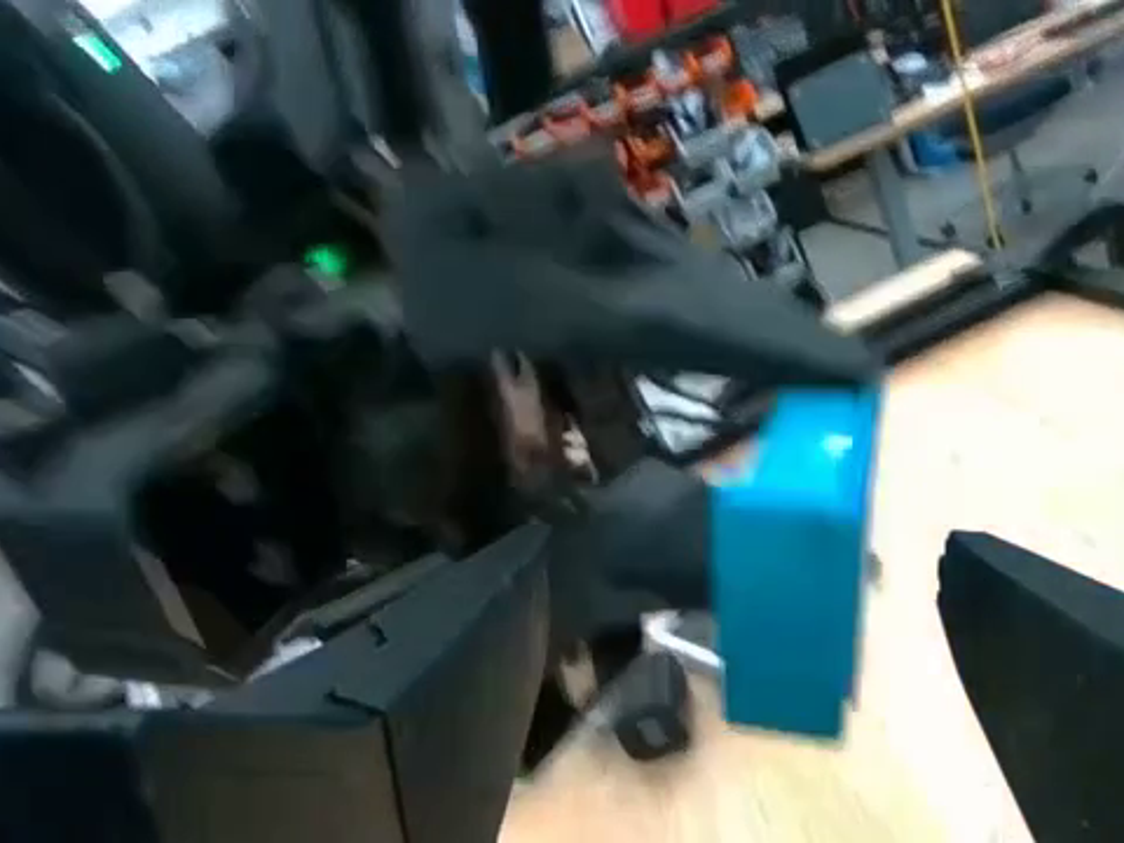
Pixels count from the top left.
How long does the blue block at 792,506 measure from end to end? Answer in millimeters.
48
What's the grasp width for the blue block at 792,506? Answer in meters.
0.018
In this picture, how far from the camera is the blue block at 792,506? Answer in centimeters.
9.0
